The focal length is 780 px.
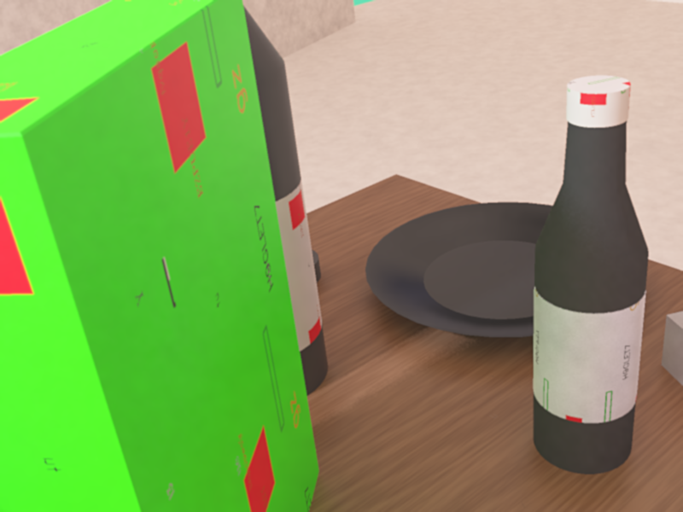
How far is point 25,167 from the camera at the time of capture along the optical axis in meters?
0.191

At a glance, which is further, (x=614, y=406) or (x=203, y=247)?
(x=614, y=406)

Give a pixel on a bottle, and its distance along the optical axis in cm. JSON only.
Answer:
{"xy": [589, 291], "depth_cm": 41.1}

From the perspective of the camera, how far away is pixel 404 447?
1.669 ft

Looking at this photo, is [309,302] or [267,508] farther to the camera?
[309,302]

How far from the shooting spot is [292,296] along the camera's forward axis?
0.527 m

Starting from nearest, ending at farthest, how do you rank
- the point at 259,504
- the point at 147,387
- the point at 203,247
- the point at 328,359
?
the point at 147,387 < the point at 203,247 < the point at 259,504 < the point at 328,359

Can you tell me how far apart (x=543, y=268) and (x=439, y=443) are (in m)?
0.149

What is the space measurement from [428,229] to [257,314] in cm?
39.6

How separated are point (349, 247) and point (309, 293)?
22.5cm

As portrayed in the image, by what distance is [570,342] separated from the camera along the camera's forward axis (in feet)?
1.414

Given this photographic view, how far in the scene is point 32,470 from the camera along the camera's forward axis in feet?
0.801

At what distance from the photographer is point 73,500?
24.8cm

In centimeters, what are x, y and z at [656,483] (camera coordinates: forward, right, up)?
(45.9, 18.5, -13.3)

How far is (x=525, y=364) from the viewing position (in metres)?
0.571

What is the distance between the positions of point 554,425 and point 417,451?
0.295ft

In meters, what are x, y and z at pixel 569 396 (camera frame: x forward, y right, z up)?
(0.448, 0.130, -0.080)

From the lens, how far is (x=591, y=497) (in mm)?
455
